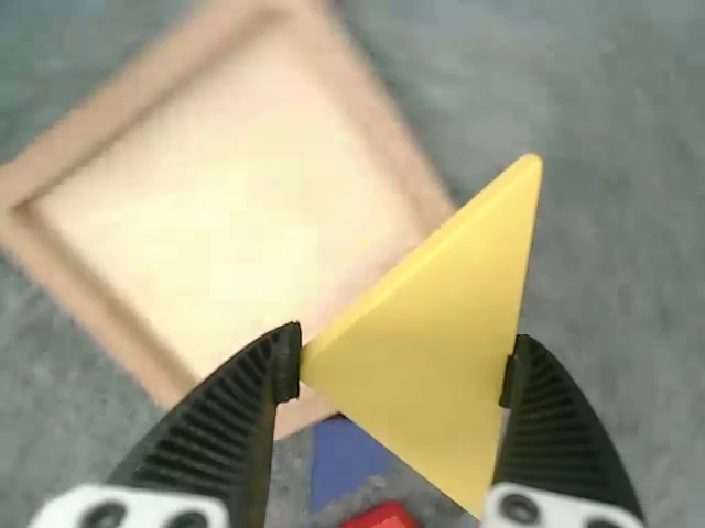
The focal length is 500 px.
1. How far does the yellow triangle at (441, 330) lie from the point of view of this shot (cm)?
11.7 cm.
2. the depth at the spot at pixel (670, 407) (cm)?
Somewhere near 19.7 cm.
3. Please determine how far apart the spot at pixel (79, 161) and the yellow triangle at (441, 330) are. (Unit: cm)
roughly 11.8 cm
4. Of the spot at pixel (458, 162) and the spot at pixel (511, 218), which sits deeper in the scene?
I think the spot at pixel (458, 162).
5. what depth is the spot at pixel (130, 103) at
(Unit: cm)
Somewhere near 14.4 cm.
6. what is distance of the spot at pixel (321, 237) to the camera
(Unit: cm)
Roughly 16.6 cm.
